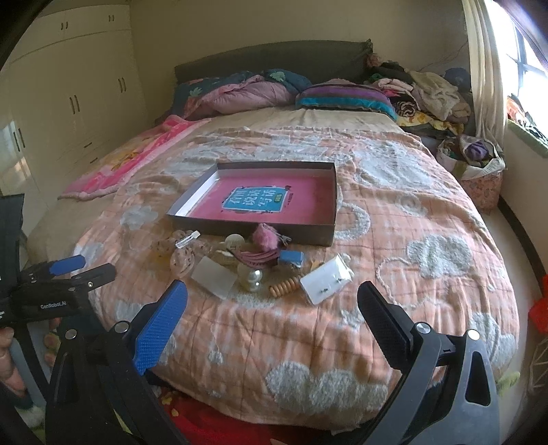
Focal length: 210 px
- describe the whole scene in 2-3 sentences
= A bedroom with a large bed under a peach patterned cover, with pillows at the headboard and clothes piled up at the back right. A dark-rimmed tray with a pink base and a blue card in it sits on the bed, with a cluster of small items in front of it. Black gripper arms with blue pads reach in from the bottom of the frame.
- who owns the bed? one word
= Unknown
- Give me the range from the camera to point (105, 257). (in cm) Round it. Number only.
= 35
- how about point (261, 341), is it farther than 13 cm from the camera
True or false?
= true
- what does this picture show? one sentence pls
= A robot-style gripper with blue pads in front of a bed that has a pink-based tray and assorted small items on it.
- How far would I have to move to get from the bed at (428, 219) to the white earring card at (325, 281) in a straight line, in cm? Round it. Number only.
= 26
